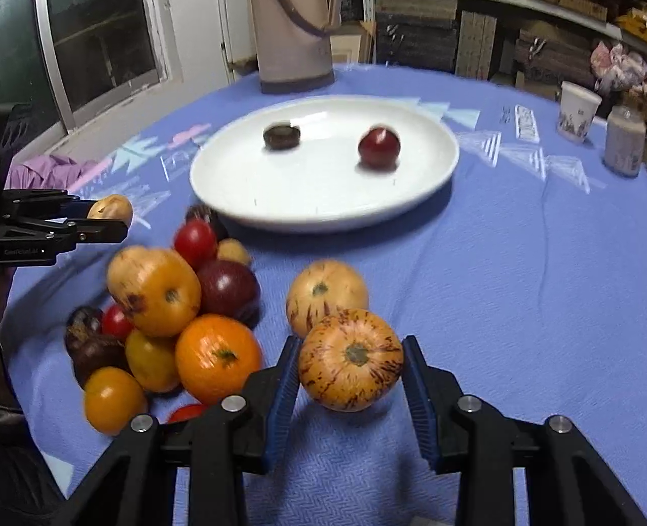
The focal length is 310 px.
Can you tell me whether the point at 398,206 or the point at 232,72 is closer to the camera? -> The point at 398,206.
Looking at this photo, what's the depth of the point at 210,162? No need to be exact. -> 295 mm from the camera.
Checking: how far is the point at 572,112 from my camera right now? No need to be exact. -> Somewhere near 319 mm.
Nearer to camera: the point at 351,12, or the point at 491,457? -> The point at 491,457 is the nearer one.
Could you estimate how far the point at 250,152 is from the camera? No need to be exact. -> The point at 250,152 sits about 335 mm away.
